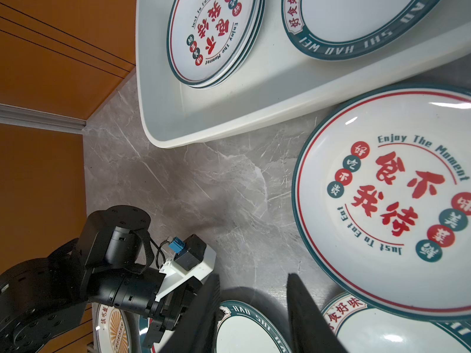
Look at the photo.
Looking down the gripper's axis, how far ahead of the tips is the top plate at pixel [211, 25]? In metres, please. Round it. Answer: around 0.33m
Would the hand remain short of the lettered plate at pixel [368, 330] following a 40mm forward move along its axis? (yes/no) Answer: yes
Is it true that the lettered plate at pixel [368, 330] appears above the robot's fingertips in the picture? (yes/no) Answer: no
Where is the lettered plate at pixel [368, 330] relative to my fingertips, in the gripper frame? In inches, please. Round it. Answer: right: 5in, down: 6in, forward: 2in
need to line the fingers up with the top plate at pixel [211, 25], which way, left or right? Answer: left
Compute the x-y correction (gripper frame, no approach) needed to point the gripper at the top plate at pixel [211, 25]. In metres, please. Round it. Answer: left: 0.06m, up: 0.14m
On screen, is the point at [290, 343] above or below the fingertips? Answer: below
